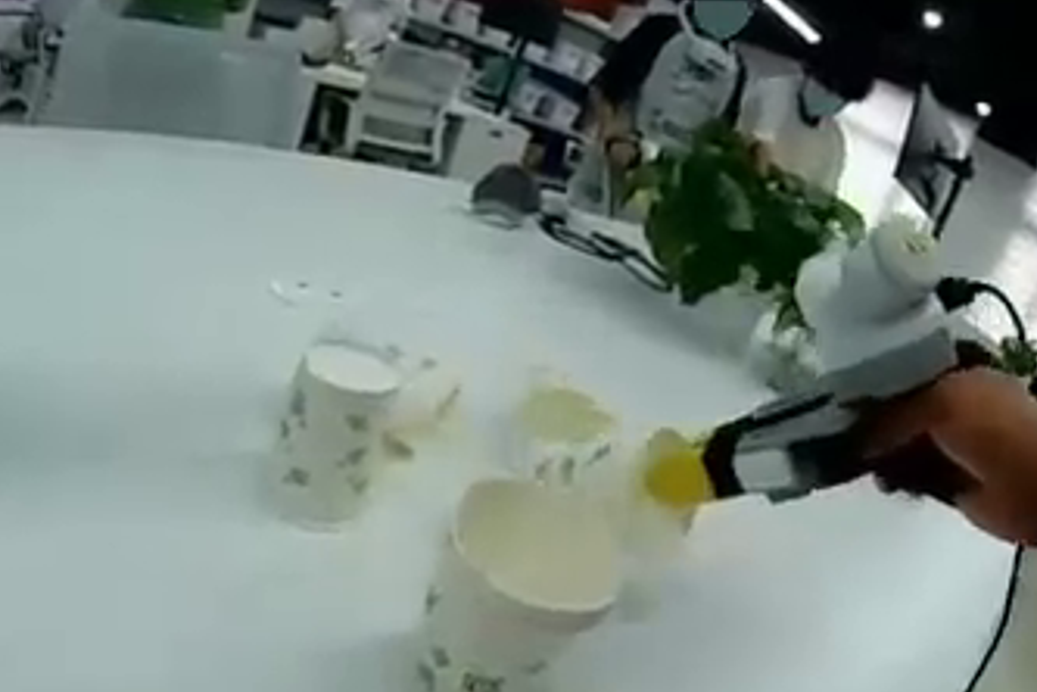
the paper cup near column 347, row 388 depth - 0.317 m
